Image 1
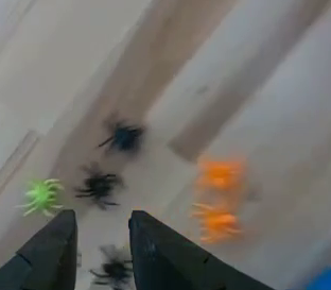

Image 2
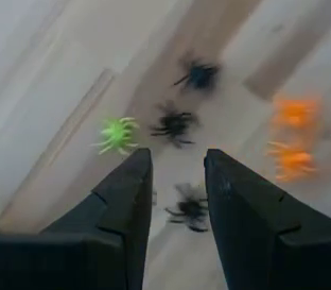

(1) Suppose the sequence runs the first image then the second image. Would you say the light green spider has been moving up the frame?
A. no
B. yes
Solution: B
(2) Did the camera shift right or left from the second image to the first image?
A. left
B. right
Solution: B
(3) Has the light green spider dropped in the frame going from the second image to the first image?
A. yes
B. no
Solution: A
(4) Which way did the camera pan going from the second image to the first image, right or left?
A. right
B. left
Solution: A
